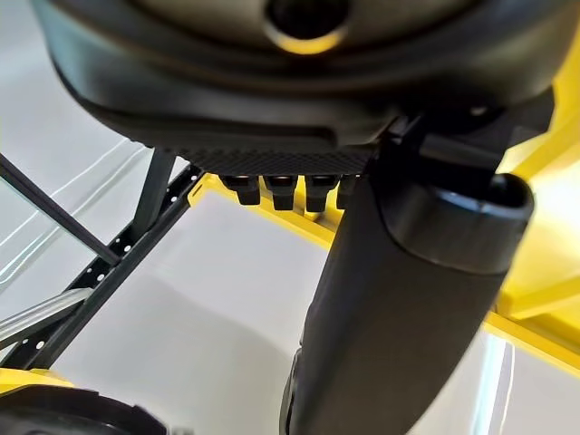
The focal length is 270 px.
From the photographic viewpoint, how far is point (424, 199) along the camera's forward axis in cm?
4.7

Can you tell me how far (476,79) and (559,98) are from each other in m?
0.163

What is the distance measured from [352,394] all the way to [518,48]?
0.080 metres

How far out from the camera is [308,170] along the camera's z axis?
83 millimetres

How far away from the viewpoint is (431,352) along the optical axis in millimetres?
62

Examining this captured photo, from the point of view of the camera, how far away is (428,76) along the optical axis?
0.136 feet

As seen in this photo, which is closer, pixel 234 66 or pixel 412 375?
pixel 234 66

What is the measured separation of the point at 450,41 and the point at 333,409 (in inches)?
3.40

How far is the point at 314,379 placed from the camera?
73mm

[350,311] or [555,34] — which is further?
[350,311]

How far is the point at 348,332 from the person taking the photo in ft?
0.204

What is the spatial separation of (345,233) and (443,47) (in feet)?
0.133

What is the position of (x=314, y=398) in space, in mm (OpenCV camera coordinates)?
(3, 47, 76)

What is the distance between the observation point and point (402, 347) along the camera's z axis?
0.205 feet

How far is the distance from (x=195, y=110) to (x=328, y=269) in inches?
1.86

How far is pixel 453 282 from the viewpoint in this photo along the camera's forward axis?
0.053m

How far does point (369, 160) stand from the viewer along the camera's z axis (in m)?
0.060

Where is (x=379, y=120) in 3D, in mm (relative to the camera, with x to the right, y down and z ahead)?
(13, -19, 48)

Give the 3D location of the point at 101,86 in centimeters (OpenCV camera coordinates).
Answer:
(-3.3, -2.3, 4.4)

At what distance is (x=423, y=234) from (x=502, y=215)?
0.042 feet
